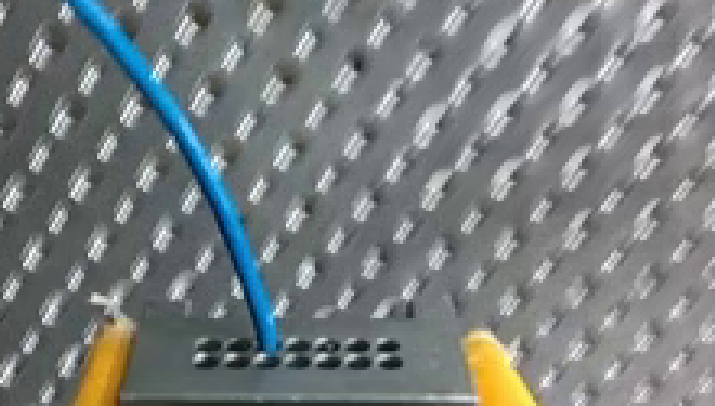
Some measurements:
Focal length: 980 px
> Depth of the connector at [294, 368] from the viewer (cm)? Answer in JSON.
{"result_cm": 11.8}
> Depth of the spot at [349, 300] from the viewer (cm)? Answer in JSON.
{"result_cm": 30.0}
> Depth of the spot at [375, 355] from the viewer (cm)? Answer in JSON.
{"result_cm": 12.1}
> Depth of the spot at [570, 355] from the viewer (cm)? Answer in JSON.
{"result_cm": 31.1}
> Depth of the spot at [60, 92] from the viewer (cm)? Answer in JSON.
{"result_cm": 26.2}
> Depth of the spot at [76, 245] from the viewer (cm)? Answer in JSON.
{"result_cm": 28.4}
